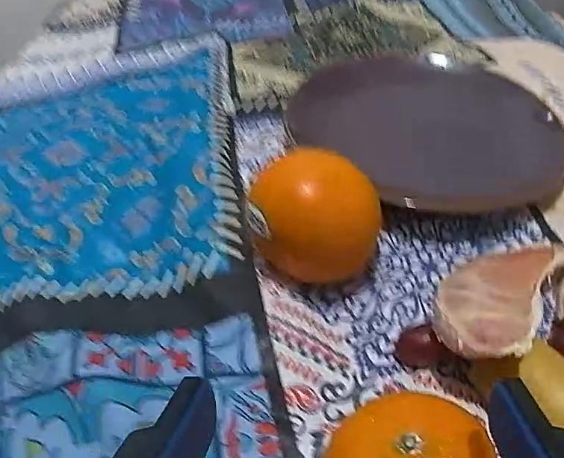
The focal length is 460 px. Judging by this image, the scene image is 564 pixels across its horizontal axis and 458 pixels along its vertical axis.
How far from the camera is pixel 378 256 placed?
239mm

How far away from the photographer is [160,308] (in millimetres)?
231

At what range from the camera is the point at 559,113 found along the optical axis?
1.036 feet

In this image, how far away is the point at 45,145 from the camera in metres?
0.315

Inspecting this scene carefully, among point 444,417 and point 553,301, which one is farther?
point 553,301

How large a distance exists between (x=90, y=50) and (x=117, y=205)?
260 millimetres

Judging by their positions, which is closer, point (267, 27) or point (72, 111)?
point (72, 111)

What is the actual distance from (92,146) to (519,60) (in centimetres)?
37.5

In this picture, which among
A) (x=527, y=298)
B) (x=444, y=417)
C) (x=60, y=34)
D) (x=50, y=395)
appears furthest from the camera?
(x=60, y=34)

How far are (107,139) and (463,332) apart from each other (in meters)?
0.283

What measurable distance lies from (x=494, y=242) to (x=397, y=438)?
0.474ft

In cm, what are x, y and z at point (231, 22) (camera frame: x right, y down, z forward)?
(-6.3, -23.4, 48.3)

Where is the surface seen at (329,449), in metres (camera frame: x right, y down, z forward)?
(0.014, 0.076, 0.145)

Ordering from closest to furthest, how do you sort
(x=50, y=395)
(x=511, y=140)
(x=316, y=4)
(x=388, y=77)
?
(x=50, y=395) < (x=511, y=140) < (x=388, y=77) < (x=316, y=4)

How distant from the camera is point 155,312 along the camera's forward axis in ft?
0.754

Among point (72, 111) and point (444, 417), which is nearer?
point (444, 417)

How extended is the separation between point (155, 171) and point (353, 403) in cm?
20.2

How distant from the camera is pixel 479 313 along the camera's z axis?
0.516ft

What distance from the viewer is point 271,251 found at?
0.698 feet

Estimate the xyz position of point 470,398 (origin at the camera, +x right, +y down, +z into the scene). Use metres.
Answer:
(0.080, 0.073, 0.176)

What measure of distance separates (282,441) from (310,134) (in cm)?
18.4

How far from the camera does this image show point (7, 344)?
217 millimetres

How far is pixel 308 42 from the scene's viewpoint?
0.444 metres
